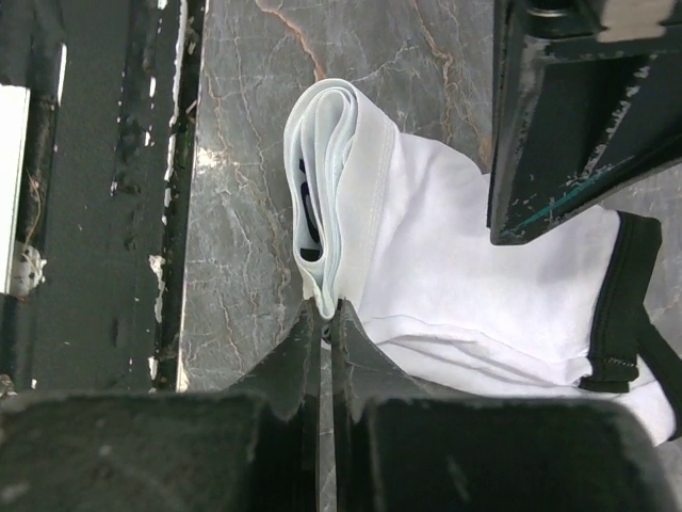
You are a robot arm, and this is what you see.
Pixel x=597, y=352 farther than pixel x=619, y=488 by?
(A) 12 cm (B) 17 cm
(B)

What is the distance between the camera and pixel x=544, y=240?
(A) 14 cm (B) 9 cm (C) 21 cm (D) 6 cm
(C)

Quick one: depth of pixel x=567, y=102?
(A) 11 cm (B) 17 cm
(A)

